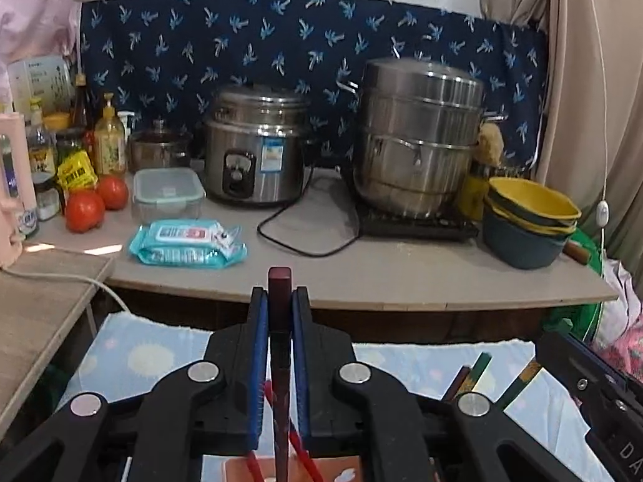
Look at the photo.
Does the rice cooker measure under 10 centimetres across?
Nope.
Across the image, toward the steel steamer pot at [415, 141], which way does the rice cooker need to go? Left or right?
Right.
